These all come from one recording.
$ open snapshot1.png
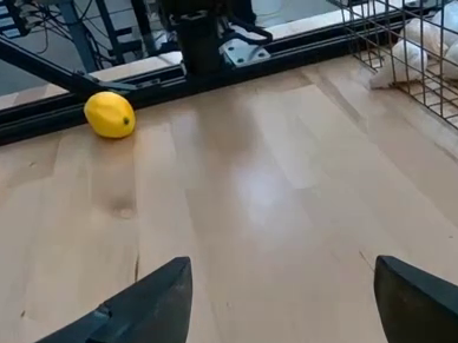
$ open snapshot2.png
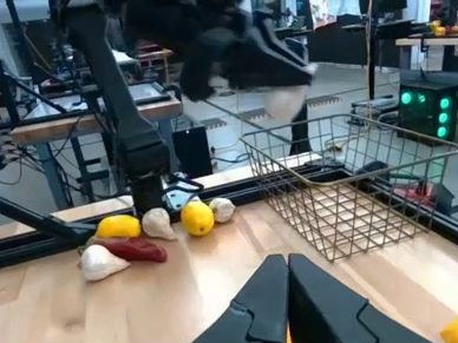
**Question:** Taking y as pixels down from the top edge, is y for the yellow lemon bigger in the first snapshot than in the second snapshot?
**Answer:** no

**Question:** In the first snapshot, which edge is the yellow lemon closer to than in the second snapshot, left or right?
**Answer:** left

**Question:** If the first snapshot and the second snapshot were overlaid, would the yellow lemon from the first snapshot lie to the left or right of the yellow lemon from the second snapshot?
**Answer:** left

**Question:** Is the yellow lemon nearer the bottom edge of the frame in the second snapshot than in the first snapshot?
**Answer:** yes

